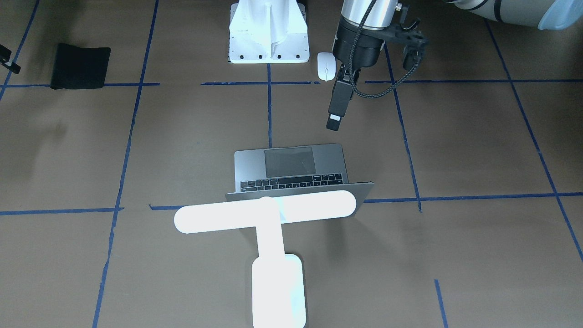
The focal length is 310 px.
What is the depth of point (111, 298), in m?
0.728
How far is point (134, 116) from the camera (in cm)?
92.4
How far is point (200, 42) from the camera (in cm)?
106.1
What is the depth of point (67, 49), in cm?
100.2
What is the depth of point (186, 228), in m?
0.464
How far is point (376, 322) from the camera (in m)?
0.729
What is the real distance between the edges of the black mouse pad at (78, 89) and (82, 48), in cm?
15.3
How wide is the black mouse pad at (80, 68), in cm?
14.5
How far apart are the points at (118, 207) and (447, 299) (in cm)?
85.3
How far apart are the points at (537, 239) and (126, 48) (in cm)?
133.3
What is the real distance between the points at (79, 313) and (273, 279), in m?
0.559
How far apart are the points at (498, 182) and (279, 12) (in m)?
0.807
